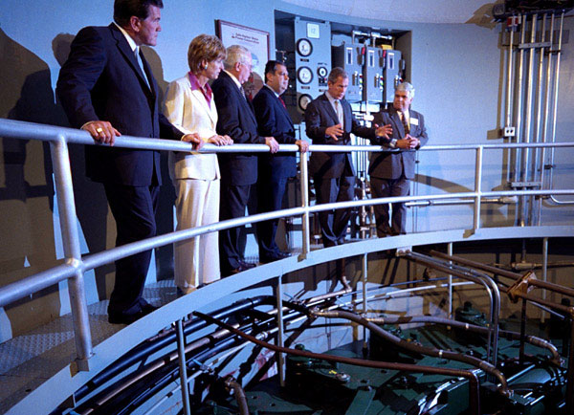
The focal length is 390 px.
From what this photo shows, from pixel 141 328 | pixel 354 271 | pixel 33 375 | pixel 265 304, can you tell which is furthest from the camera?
pixel 354 271

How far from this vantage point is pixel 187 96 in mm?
2469

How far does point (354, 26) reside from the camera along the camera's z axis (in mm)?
5250

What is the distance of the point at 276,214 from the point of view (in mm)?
2482

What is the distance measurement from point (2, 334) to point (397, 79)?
5.14 m

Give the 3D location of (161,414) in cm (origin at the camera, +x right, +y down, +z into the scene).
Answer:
(-101, 166, 312)

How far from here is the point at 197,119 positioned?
2.51 meters

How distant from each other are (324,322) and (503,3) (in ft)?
16.0

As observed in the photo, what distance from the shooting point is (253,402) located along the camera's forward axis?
10.00 ft

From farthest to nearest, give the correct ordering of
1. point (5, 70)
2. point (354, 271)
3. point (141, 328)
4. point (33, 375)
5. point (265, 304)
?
point (354, 271) > point (265, 304) > point (5, 70) > point (141, 328) > point (33, 375)

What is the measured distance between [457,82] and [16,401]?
591 cm

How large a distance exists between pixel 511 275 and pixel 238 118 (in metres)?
2.67

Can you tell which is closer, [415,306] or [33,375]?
[33,375]

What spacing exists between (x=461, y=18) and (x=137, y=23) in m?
5.03

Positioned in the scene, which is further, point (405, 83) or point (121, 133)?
point (405, 83)

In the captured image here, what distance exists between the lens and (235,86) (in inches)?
111

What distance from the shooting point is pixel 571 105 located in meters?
5.37

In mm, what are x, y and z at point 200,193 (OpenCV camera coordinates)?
(-543, -87, 2443)

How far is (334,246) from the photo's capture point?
3.41 meters

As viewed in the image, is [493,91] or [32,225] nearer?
[32,225]

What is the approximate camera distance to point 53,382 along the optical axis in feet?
4.08

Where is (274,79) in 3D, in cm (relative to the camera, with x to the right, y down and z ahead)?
(-11, -110, 336)

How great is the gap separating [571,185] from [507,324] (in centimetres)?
251
